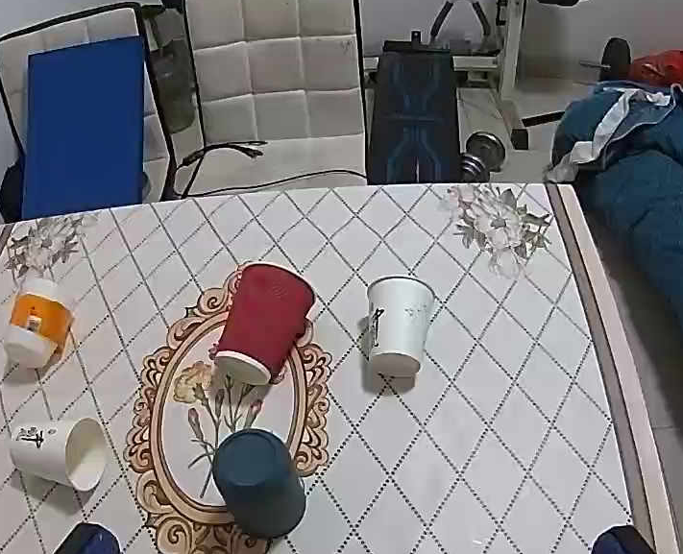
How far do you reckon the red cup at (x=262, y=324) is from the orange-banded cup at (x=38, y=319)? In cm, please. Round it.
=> ~27 cm.
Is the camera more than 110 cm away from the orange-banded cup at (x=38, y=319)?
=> No.
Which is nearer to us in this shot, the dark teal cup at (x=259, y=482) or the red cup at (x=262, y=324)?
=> The dark teal cup.
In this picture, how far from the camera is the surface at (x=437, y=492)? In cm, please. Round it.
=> ~52 cm.
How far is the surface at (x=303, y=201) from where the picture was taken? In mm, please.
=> ~808 mm.
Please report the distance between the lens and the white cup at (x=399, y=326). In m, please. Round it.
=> ~0.58 m.
